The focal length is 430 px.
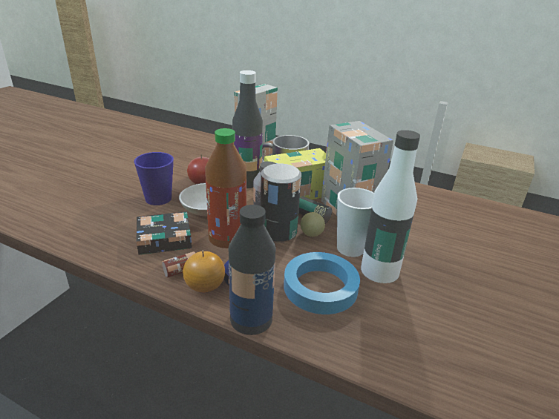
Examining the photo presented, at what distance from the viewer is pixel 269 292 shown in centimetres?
54.3

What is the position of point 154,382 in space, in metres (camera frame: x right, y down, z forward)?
(-0.440, 0.610, 1.529)

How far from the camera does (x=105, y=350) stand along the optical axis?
1.636 meters

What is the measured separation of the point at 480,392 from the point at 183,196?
1.865 feet

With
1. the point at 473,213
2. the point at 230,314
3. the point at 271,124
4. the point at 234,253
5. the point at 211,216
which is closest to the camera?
the point at 234,253

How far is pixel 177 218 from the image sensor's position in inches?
29.28

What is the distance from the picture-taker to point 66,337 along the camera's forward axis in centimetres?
168.1

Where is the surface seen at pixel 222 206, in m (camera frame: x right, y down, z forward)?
(-0.090, -0.005, 0.681)

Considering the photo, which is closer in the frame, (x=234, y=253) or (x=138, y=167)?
(x=234, y=253)

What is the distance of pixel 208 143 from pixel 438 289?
66.7cm

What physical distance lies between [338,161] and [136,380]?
119.2 centimetres

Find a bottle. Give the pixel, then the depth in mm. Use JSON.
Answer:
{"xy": [252, 273], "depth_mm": 513}

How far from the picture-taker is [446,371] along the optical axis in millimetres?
534

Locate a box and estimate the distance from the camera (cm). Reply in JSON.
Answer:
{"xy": [162, 233], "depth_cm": 70.5}

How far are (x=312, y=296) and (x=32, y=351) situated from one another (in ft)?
4.801

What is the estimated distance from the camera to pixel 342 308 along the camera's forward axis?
23.96 inches

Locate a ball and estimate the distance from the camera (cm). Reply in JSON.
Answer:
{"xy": [312, 224], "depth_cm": 73.6}

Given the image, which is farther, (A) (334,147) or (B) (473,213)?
(B) (473,213)

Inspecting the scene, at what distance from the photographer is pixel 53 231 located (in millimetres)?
743

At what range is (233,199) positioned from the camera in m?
0.677

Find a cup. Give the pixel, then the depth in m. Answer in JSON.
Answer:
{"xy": [155, 177], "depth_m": 0.790}
